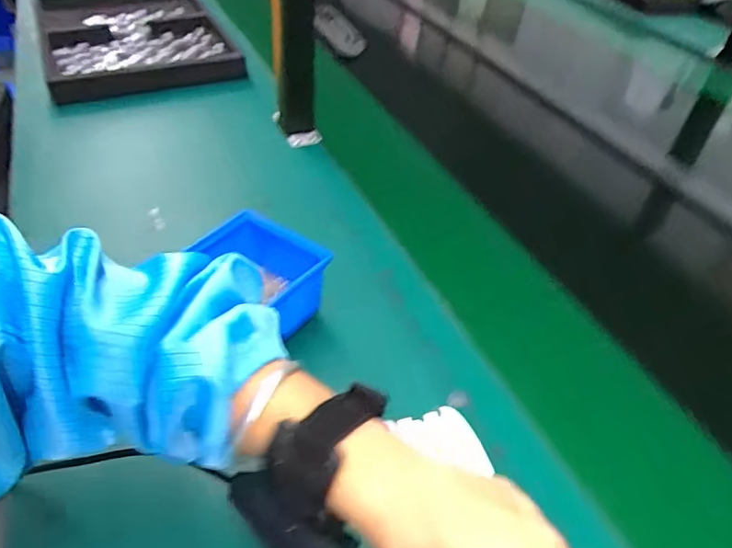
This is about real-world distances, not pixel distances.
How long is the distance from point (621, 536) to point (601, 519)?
0.76 inches

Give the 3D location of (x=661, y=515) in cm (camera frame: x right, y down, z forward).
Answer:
(25.5, 20.8, 48.0)

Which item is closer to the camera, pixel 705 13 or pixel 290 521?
pixel 290 521

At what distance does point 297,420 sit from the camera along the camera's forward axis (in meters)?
0.253

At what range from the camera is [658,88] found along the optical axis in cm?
161.4

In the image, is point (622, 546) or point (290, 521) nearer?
point (290, 521)

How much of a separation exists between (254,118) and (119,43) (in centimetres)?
28.8

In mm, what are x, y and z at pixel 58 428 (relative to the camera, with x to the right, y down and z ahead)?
(-152, 76, 266)

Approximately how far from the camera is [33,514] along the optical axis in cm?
37.4

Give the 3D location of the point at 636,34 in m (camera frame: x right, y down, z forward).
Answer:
(0.695, -0.615, 1.460)

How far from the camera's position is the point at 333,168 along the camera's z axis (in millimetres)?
838

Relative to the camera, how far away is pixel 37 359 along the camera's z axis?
25.0cm

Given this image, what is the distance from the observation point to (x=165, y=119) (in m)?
0.822

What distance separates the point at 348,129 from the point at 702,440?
2.165 feet

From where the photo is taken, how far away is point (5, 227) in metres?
0.280

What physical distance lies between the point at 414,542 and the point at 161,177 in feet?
2.563

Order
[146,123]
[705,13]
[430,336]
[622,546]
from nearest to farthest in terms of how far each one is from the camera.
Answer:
[622,546] < [430,336] < [146,123] < [705,13]

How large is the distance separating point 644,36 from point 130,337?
5.204 feet

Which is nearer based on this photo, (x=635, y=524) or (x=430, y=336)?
(x=635, y=524)

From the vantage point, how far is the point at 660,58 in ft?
4.966

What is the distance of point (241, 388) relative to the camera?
0.262 m

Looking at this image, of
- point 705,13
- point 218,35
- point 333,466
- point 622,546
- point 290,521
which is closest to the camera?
point 333,466

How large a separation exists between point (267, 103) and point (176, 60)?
6.33 inches
